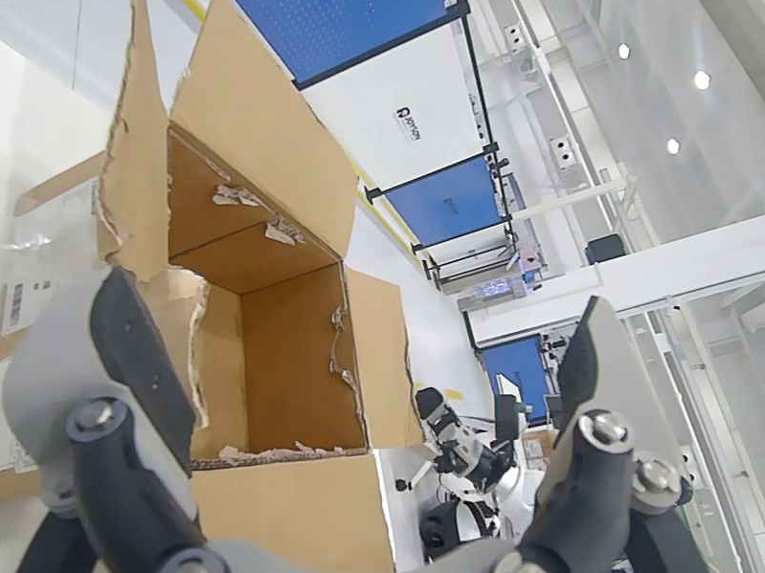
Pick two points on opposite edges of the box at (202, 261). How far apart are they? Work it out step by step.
True size ≈ 45.5 cm
Endpoints: (15, 224), (401, 302)
Size in pixels = sqrt((401 - 15)^2 + (302 - 224)^2) = 394 px
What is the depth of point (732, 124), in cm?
640.7
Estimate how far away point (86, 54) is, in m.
1.33
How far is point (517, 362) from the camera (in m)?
6.79
